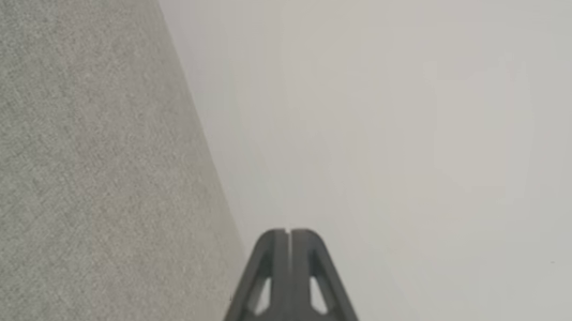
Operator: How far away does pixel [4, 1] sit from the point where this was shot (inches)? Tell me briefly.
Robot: Pixel [4, 1] appears at a camera distance of 8.3 in.
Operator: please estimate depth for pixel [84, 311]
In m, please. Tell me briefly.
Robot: The estimated depth of pixel [84, 311] from the camera is 0.222 m.
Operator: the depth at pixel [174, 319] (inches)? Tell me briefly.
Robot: Measured from the camera, pixel [174, 319] is 11.8 in away.
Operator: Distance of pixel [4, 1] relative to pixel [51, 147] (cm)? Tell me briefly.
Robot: Pixel [51, 147] and pixel [4, 1] are 6.3 cm apart.
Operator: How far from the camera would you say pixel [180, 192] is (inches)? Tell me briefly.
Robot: Pixel [180, 192] appears at a camera distance of 13.5 in.
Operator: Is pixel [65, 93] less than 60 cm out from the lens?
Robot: yes
